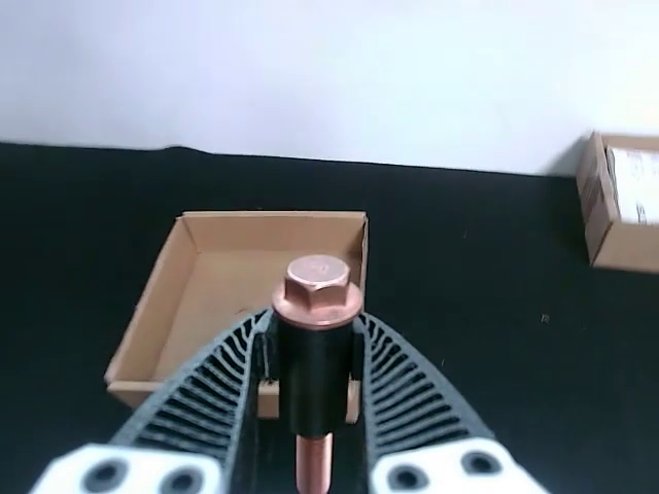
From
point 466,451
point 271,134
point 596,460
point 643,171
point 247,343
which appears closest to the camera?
point 466,451

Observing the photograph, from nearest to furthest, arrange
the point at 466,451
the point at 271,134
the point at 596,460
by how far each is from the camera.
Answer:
the point at 466,451 → the point at 596,460 → the point at 271,134

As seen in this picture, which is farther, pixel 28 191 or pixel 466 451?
pixel 28 191

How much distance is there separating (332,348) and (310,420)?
2.5 centimetres

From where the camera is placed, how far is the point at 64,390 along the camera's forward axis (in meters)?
0.341

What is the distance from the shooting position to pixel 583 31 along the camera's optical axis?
0.355 m

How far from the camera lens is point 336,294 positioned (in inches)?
4.61

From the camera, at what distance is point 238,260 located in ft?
1.328

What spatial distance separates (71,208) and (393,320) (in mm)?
356

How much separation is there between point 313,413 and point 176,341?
0.255 meters

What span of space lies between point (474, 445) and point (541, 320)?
0.292 meters

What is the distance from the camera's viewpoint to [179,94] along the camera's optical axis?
46.9cm

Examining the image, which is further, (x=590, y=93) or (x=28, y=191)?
(x=28, y=191)

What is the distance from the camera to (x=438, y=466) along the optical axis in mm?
76

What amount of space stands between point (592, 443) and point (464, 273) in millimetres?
146

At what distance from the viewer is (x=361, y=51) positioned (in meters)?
0.400

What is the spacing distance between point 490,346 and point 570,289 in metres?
0.084

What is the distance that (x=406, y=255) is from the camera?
1.306ft

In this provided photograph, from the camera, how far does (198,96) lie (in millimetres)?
466

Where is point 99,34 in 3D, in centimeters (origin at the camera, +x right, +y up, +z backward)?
(-22.5, 19.9, -43.5)

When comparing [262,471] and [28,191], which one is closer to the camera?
[262,471]

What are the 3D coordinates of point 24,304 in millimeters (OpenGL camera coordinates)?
(-272, -49, -401)

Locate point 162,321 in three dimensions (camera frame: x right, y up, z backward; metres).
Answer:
(-0.133, -0.056, -0.348)
